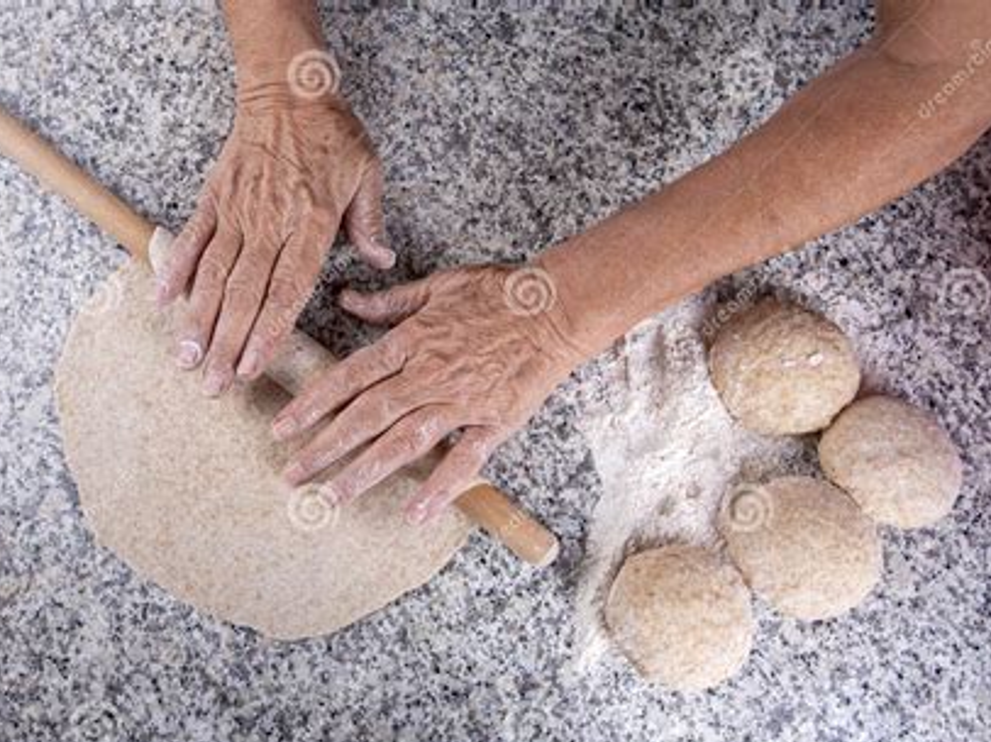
How distant is the dough ball at (801,545) from the wooden rolling pin at (140,240)? 39.2 cm
The dough ball at (801,545) is how far from the camera? 90.5 cm
depth of the wooden rolling pin at (140,240) 94.4 cm
How far away does pixel (342,599) sit from the point where this was shot? 94.3 cm
